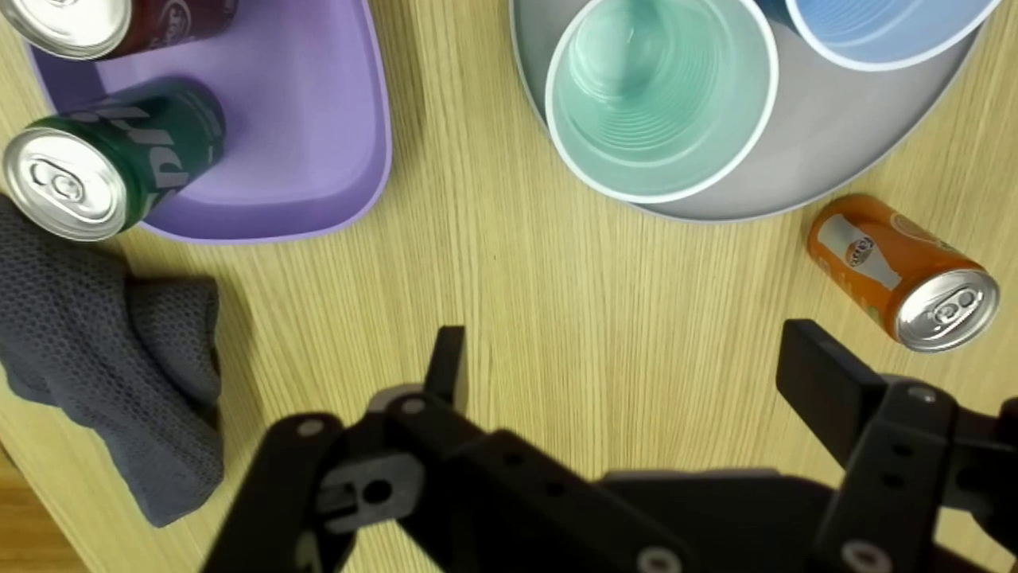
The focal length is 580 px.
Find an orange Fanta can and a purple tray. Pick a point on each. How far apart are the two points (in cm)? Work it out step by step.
Orange Fanta can: at (899, 270), depth ≈ 31.5 cm
Purple tray: at (319, 168), depth ≈ 36.5 cm
Offset across the image ≈ 33.6 cm
Depth offset = 36.5 - 31.5 = 5.0 cm
Distance = √(offset across the image² + depth offset²) = √(33.6² + 5.0²) = 34.0 cm
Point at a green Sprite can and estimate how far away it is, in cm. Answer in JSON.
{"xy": [151, 151], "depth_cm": 27.5}
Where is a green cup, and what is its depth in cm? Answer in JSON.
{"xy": [664, 104], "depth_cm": 31.6}
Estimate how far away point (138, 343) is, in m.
0.365
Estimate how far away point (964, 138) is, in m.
0.357
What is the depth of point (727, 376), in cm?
44.7
